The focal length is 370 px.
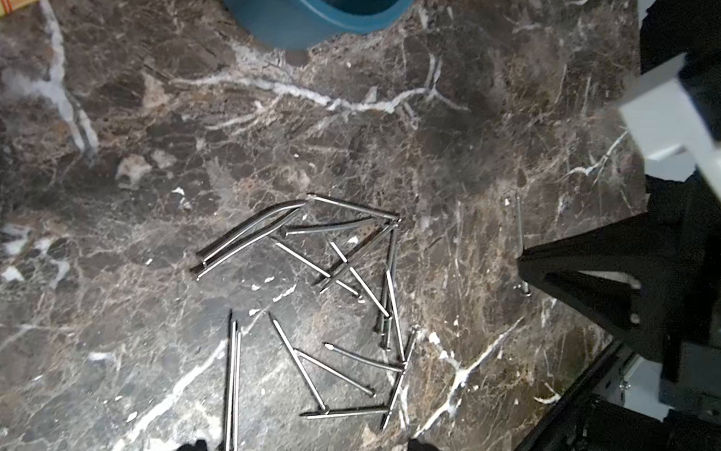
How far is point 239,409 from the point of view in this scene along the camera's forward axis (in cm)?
20.1

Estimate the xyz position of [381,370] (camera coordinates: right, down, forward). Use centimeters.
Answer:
(1.4, 9.8, 27.1)

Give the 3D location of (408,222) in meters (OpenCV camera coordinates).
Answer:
(0.033, -0.002, 0.283)

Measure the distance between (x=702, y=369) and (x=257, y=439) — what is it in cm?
21.5

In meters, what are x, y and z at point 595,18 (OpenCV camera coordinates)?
(0.247, -0.206, 0.454)

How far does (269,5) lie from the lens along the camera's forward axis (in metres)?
0.159

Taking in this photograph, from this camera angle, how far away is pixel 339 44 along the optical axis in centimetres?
23.9

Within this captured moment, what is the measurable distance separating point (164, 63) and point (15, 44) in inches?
2.26

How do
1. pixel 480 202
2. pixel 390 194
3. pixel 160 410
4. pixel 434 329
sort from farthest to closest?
1. pixel 480 202
2. pixel 434 329
3. pixel 390 194
4. pixel 160 410

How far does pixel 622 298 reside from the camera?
0.240 metres

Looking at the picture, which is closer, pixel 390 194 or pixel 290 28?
pixel 290 28

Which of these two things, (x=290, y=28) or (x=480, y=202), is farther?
(x=480, y=202)

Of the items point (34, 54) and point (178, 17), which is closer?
point (34, 54)

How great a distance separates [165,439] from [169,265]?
0.277ft

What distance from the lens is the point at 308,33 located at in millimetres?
175

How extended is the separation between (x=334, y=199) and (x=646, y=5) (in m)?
0.586

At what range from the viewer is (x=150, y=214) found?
170 millimetres

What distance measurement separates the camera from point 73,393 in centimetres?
14.9

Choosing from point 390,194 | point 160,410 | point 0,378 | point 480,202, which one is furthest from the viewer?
point 480,202

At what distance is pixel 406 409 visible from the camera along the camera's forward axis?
28.8 centimetres

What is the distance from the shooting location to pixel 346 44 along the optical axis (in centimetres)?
24.3

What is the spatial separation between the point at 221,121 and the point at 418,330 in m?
0.200

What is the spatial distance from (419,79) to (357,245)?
0.407ft
